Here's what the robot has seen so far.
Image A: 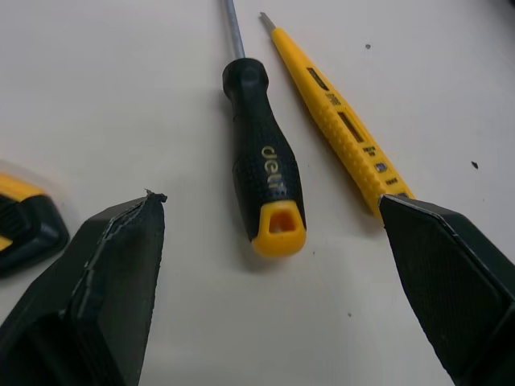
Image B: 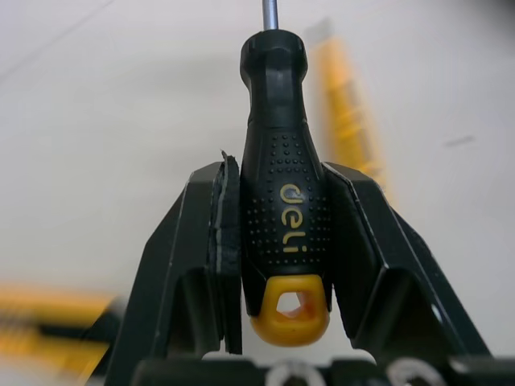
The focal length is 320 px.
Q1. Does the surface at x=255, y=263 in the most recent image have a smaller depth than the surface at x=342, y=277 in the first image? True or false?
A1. true

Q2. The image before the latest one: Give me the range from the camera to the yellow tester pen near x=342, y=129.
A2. approximately 14.1 centimetres

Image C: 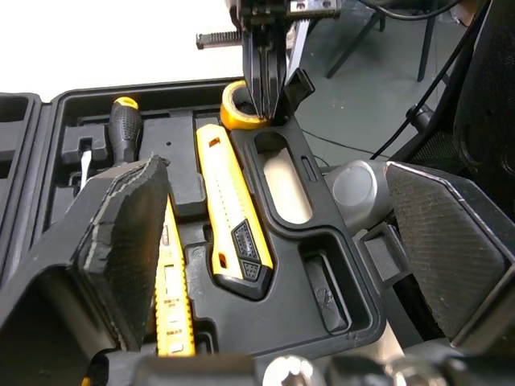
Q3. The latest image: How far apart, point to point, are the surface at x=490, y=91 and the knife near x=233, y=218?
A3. approximately 21.2 centimetres

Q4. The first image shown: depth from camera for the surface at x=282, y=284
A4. approximately 11.7 centimetres

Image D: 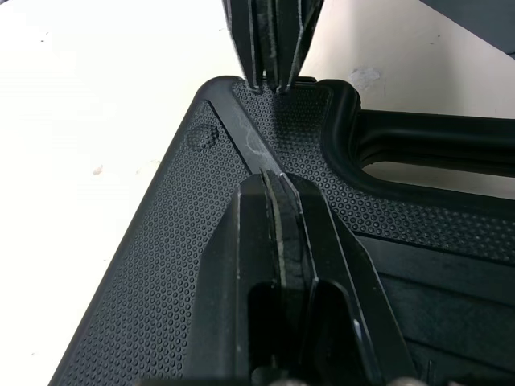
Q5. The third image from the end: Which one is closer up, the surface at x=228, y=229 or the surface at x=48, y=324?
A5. the surface at x=228, y=229

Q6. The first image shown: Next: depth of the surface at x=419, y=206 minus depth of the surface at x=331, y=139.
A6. approximately -6.5 centimetres

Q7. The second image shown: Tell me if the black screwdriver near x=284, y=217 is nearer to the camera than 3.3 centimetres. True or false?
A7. false

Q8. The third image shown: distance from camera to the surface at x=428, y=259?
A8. approximately 7.8 centimetres

